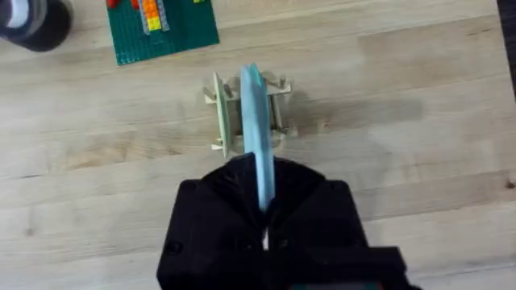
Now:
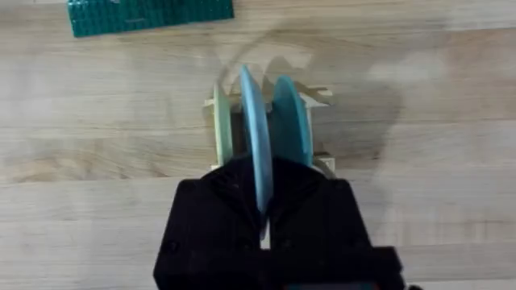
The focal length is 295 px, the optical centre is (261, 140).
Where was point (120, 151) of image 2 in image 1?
[146, 138]
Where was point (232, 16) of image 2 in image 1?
[218, 42]
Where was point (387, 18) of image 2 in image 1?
[318, 33]
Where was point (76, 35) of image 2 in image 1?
[118, 65]
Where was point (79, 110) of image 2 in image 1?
[119, 113]
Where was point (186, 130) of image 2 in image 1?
[192, 119]
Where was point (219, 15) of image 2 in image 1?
[210, 42]
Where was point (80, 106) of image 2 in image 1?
[119, 110]
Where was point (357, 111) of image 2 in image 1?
[308, 93]
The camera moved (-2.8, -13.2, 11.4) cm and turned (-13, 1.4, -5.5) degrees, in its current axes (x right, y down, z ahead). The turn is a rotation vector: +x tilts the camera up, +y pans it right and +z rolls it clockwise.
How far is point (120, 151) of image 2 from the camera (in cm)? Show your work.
In image 1: (146, 138)
Lens distortion: small
Corrected for the turn = (146, 138) rotated by (13, -1.4, 5.5) degrees = (138, 57)
Shift in y = 57 − 151 = -94 px
Pixels from centre = 57 − 140 = -83 px
Depth = (focal length × move down − pixels from centre × move ahead) / shift = (295 × (-13.2) − (-83) × 11.4) / (-94) = (-3894 − (-946.2)) / (-94) = -2947.8 / (-94) = 31.4 cm
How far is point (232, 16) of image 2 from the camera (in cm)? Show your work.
In image 1: (218, 42)
Lens distortion: small
Corrected for the turn = (218, 42) rotated by (13, -1.4, 5.5) degrees = (219, -45)
Shift in y = -45 − 16 = -61 px
Pixels from centre = -45 − 140 = -185 px
Depth = (focal length × move down − pixels from centre × move ahead) / shift = (295 × (-13.2) − (-185) × 11.4) / (-61) = (-3894 − (-2109)) / (-61) = -1785 / (-61) = 29.3 cm
